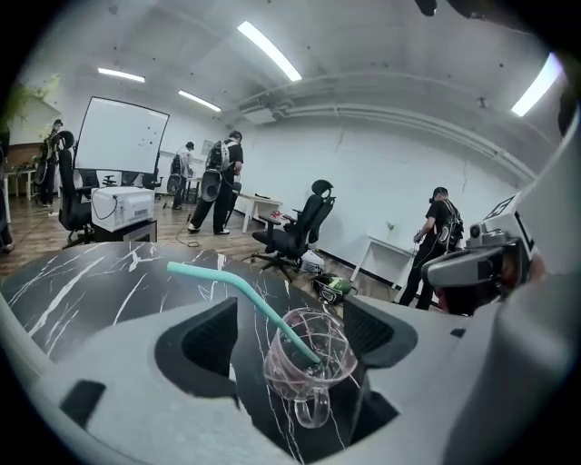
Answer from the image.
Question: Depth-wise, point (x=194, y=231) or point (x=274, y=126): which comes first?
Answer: Point (x=194, y=231).

